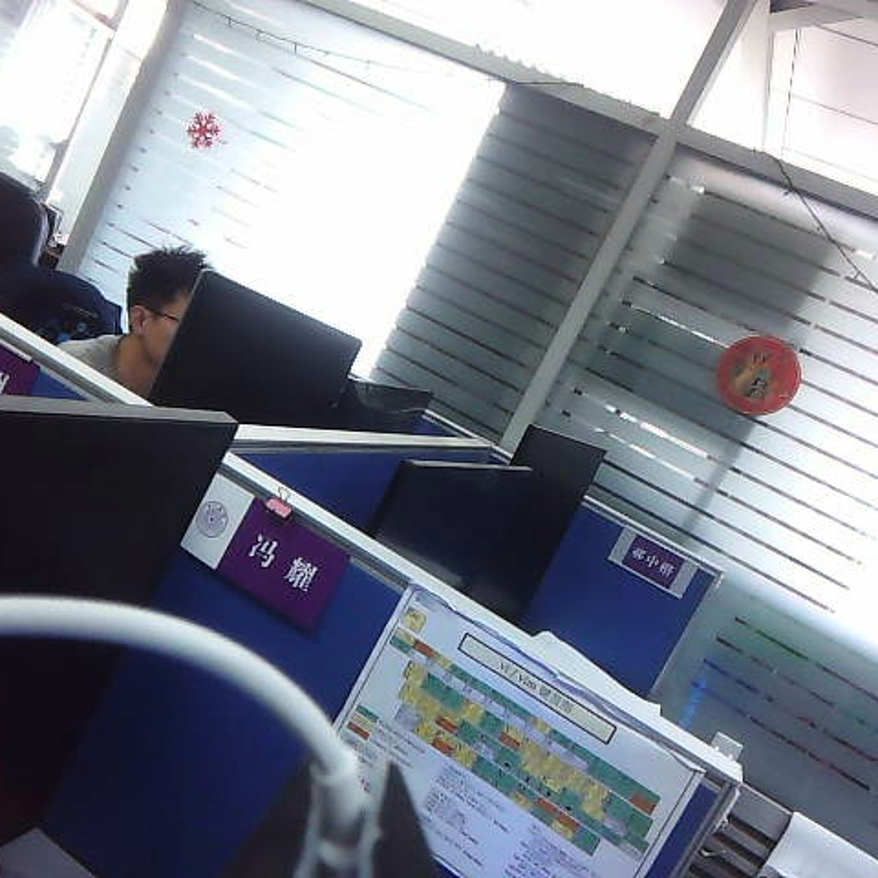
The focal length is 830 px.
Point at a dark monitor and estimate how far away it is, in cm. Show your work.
Pixel: (249, 357)
Endpoints: (178, 335), (335, 401)
Size in the image = sqrt((335 - 178)**2 + (401 - 335)**2) = 170 px
Physical size ~ 27.3 cm
Distance = focal length * physical size / size in the image = 830 * 27.3 / 170 = 133.3 cm
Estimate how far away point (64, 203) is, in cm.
350.7
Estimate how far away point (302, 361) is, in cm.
133.5
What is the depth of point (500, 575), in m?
1.724
